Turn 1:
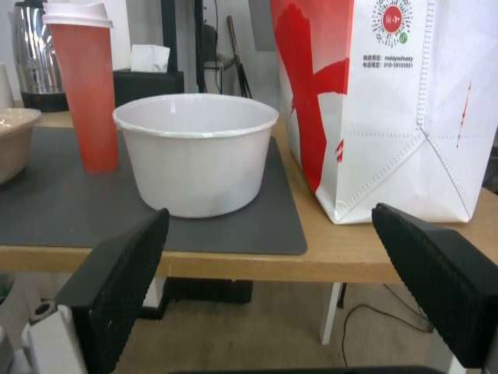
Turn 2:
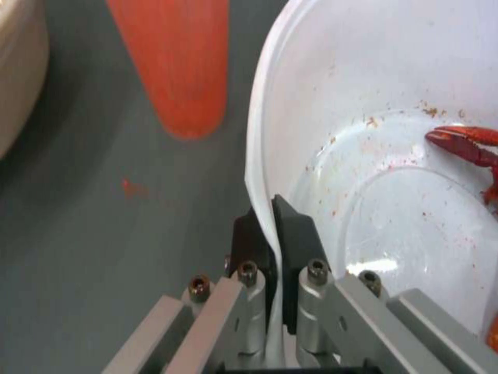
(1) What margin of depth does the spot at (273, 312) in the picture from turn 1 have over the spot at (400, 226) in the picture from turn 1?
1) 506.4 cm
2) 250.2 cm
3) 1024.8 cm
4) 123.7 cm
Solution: 4)
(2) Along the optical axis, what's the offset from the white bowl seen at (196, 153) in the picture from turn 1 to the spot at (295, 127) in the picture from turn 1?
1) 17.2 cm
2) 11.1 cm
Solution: 2)
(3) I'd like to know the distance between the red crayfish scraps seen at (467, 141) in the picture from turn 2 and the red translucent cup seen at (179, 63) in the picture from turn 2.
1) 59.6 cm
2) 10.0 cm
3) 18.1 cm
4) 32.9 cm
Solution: 3)
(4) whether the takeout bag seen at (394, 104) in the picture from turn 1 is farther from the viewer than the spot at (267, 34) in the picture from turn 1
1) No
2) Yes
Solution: 1)
